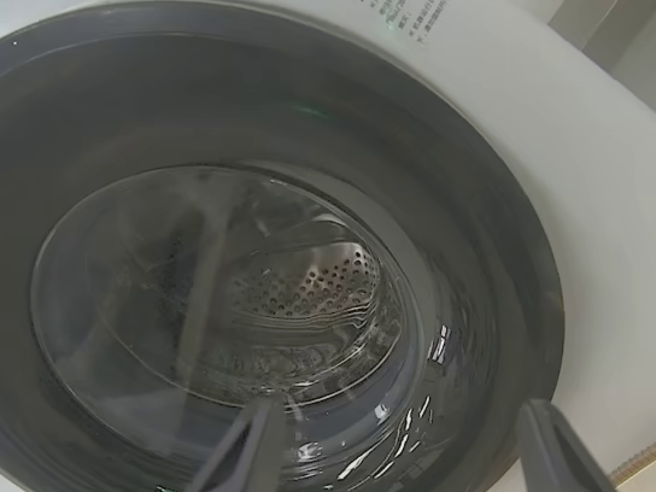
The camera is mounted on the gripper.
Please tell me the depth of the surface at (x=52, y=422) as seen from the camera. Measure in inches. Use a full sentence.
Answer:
The camera sees the surface at (x=52, y=422) at a depth of 18.7in.
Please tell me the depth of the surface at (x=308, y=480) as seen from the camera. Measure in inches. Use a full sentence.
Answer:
The camera sees the surface at (x=308, y=480) at a depth of 19.5in.
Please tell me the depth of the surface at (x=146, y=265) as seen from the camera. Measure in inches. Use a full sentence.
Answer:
The camera sees the surface at (x=146, y=265) at a depth of 17.9in.
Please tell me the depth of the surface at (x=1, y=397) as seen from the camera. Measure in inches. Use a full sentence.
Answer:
The camera sees the surface at (x=1, y=397) at a depth of 17.8in.
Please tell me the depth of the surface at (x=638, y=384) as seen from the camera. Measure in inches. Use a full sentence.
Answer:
The camera sees the surface at (x=638, y=384) at a depth of 18.1in.
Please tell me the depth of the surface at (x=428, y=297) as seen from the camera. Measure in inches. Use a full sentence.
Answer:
The camera sees the surface at (x=428, y=297) at a depth of 16.1in.
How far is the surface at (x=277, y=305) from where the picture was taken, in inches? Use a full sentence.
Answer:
The surface at (x=277, y=305) has a depth from the camera of 18.9in.
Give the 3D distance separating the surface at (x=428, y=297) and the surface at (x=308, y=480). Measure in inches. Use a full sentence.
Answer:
The segment joining the surface at (x=428, y=297) and the surface at (x=308, y=480) has a length of 8.2in.
